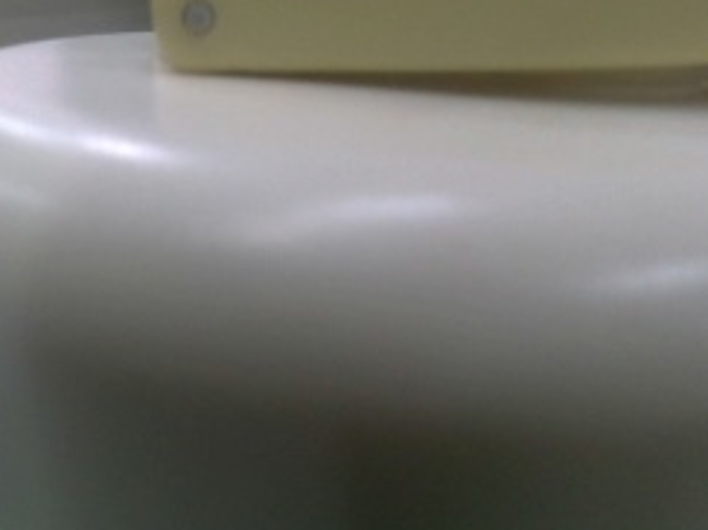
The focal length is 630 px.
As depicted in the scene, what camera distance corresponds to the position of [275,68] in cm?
6.5

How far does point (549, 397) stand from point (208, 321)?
24 mm

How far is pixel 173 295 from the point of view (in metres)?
0.044

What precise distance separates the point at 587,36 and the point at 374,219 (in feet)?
0.091

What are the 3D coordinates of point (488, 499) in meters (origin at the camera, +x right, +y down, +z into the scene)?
(0.010, 0.017, 0.048)

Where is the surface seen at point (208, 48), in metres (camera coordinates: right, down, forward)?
(-0.015, -0.022, 0.065)

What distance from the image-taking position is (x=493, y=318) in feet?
0.150

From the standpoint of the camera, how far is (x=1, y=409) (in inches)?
1.88

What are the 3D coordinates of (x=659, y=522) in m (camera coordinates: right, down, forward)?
(0.023, 0.019, 0.050)

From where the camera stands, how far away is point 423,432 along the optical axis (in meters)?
0.046

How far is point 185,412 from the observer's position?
0.046m

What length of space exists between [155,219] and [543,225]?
0.028 meters

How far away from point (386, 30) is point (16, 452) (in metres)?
0.050

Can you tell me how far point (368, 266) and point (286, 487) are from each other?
0.059 ft

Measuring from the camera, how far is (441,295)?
4.6cm

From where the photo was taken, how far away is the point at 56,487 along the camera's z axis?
0.160 ft

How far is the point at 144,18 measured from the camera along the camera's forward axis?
4.906ft

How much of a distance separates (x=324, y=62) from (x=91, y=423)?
1.60 inches
